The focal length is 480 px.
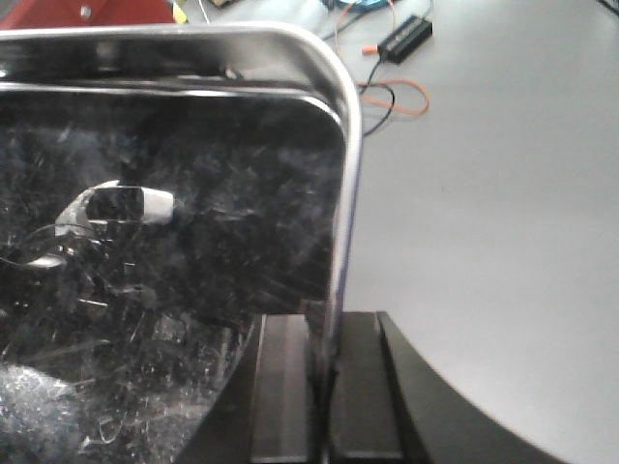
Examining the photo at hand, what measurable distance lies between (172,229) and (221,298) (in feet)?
0.147

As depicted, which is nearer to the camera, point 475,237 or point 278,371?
point 278,371

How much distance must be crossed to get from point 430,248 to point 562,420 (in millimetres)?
491

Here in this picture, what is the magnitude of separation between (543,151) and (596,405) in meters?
0.713

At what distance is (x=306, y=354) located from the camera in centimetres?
10.7

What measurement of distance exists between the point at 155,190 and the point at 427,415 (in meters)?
0.187

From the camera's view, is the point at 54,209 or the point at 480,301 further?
the point at 480,301

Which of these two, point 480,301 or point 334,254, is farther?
point 480,301

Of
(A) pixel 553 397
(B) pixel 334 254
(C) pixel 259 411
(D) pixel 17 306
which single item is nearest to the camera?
(C) pixel 259 411

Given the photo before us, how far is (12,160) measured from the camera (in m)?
0.265

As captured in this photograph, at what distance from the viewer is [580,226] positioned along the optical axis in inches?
49.93

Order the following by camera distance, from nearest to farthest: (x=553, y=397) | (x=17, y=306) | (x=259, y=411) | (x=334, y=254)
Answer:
(x=259, y=411), (x=334, y=254), (x=17, y=306), (x=553, y=397)

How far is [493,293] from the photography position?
3.885 ft

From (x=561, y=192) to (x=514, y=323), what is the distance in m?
0.414

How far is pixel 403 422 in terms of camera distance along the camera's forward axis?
0.082 meters

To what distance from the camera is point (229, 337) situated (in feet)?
0.651

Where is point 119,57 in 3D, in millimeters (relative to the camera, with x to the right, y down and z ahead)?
(-88, -75, 221)

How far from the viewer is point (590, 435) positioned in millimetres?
1064

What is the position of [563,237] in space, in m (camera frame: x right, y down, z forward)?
(0.669, 0.051, 1.257)

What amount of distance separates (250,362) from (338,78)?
114mm

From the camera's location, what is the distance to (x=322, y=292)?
0.188 m

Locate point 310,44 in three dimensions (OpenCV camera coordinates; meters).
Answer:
(0.001, -0.064, 0.176)

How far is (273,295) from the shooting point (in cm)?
19.4
